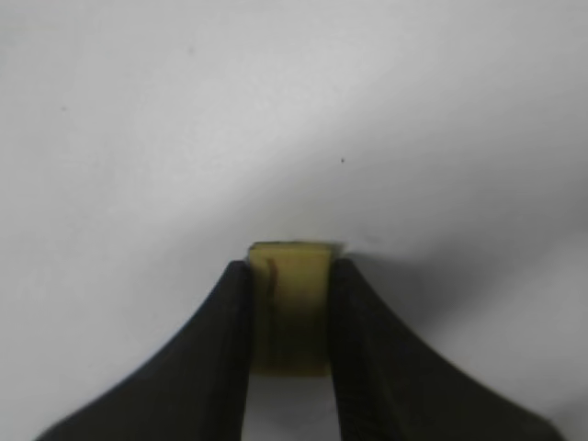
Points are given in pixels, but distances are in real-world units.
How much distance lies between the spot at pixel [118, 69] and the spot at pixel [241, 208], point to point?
1.7 inches
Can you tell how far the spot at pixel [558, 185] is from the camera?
4.0 inches
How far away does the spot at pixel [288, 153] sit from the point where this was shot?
4.2 inches
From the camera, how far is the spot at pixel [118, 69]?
4.3 inches
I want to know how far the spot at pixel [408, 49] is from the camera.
4.0 inches
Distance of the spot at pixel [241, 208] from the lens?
4.4 inches
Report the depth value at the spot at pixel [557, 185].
4.0 inches
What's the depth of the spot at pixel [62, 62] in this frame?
4.3 inches
